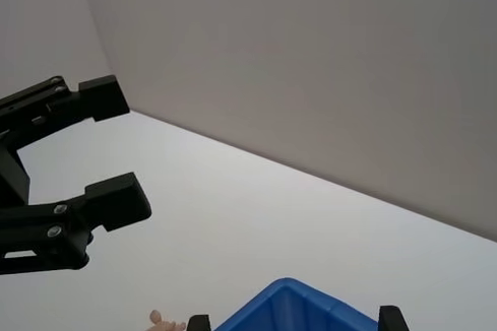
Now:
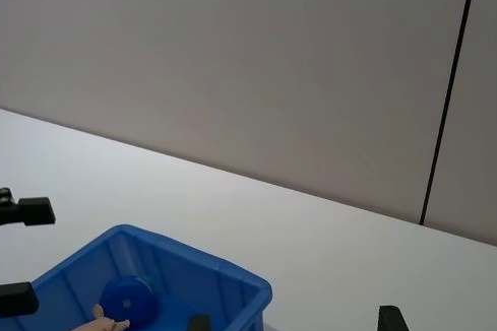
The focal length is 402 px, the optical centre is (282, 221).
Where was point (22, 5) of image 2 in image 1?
[173, 10]
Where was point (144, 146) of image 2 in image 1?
[283, 161]
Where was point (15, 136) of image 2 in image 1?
[153, 142]
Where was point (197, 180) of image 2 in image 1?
[347, 208]
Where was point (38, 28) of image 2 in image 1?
[185, 34]
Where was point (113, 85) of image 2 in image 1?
[257, 95]
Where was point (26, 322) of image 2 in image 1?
out of view
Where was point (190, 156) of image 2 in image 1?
[336, 177]
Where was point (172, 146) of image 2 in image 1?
[315, 164]
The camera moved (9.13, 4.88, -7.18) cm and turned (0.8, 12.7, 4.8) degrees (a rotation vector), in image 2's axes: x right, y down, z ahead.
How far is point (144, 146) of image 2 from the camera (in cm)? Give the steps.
Same point in image 1: (283, 161)
Lens distortion: small
Corrected for the turn = (283, 161) rotated by (-0.8, -12.7, -4.8) degrees = (188, 169)
Parallax in x = 188 − 144 = 44 px
Pixels from centre = 188 − 282 = -94 px
Depth = (focal length × move right − pixels from centre × move ahead) / parallax = (402 × 9.13 − (-94) × (-7.18)) / 44 = (3670.26 − 674.92) / 44 = 2995.34 / 44 = 68.1 cm
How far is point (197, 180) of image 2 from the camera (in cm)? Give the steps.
Same point in image 1: (347, 208)
Lens distortion: small
Corrected for the turn = (347, 208) rotated by (-0.8, -12.7, -4.8) degrees = (256, 212)
Parallax in x = 256 − 197 = 59 px
Pixels from centre = 256 − 282 = -26 px
Depth = (focal length × move right − pixels from centre × move ahead) / parallax = (402 × 9.13 − (-26) × (-7.18)) / 59 = (3670.26 − 186.68) / 59 = 3483.58 / 59 = 59.0 cm
